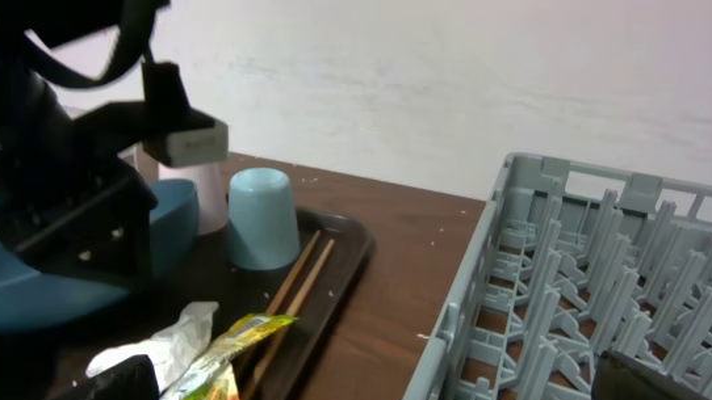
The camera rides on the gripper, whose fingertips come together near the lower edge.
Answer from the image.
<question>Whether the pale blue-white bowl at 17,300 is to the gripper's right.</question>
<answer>No</answer>
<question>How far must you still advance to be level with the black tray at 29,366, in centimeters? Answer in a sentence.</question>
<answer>The gripper's remaining advance to be level with the black tray at 29,366 is 16.2 cm.</answer>
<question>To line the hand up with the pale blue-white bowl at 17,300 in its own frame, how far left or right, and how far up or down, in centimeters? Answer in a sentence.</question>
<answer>Aligning the claw with the pale blue-white bowl at 17,300 in the gripper frame takes 23.7 cm left and 8.4 cm down.</answer>
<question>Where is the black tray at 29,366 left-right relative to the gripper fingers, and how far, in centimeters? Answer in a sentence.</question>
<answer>Lining my fingers up with the black tray at 29,366 takes a sideways move of 25.0 cm left.</answer>
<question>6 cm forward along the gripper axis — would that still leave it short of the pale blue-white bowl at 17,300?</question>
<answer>Yes</answer>
